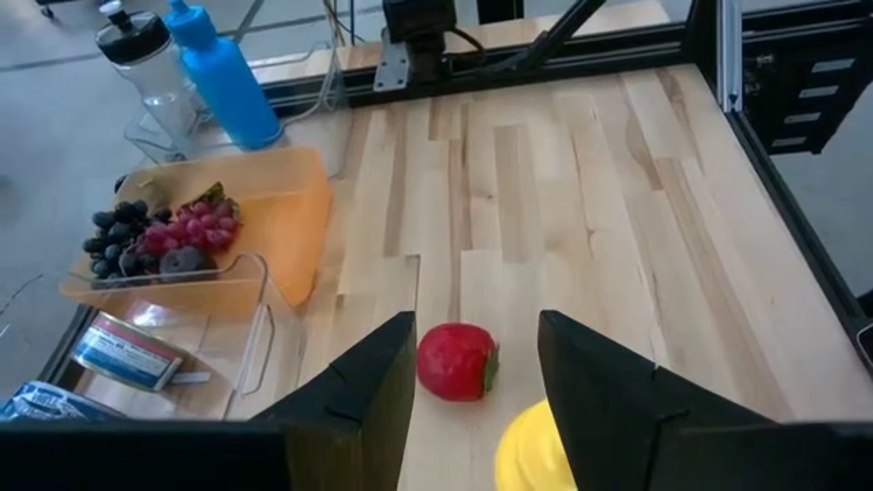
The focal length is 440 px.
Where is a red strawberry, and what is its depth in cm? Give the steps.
Location: (459, 363)
Edge pixels: (458, 323), (458, 400)
Apparent span = 400 − 323 = 77 px
Physical span ≈ 6.0 cm
Depth = focal length × physical span ÷ apparent span = 440 × 6.0 ÷ 77 = 34.3 cm
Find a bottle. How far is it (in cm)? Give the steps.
Location: (213, 60)
Edge pixels: (196, 85), (245, 58)
Apparent span = √((245 − 196)² + (85 − 58)²) = 56 px
Physical span ≈ 7.0 cm
Depth = focal length × physical span ÷ apparent span = 440 × 7.0 ÷ 56 = 55.0 cm
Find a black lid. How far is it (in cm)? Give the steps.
Location: (134, 36)
Edge pixels: (99, 45), (163, 23)
Apparent span = √((163 − 99)² + (45 − 23)²) = 68 px
Physical span ≈ 6.5 cm
Depth = focal length × physical span ÷ apparent span = 440 × 6.5 ÷ 68 = 42.1 cm
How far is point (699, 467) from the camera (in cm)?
5.1
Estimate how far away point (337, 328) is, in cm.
44.4
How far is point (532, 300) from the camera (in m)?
0.424
